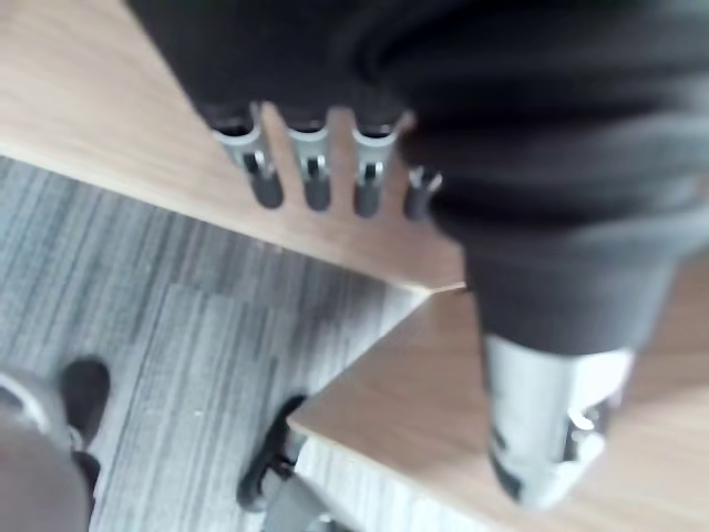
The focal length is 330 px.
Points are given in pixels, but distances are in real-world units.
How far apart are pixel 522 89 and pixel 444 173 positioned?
17 mm

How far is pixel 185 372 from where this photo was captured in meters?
0.525

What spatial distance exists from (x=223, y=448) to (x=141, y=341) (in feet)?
0.690

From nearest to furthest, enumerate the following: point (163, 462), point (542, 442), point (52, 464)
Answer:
point (542, 442) → point (52, 464) → point (163, 462)

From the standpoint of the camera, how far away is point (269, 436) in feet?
1.856

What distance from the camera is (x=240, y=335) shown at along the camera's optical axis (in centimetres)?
57.9

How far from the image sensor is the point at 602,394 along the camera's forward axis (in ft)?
0.213

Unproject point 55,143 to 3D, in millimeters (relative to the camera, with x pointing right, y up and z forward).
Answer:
(-401, 169, 437)

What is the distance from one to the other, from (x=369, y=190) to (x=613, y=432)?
7.75 inches

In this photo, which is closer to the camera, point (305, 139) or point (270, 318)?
point (305, 139)

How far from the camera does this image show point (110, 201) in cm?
50.9

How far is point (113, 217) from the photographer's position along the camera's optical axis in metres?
0.507

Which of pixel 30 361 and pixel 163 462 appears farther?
pixel 163 462

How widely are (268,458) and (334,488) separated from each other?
0.172 meters

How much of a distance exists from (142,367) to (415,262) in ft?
1.806

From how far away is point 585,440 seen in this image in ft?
0.255

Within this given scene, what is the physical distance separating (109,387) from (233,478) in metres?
0.234

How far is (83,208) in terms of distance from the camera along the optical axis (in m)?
0.489

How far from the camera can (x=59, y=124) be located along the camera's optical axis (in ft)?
1.442

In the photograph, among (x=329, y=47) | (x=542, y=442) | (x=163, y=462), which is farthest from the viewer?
(x=163, y=462)

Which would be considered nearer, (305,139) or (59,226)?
(305,139)

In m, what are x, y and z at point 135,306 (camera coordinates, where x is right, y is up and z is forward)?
(-0.341, -0.050, 0.504)

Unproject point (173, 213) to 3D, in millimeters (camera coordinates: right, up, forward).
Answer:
(-312, 98, 554)
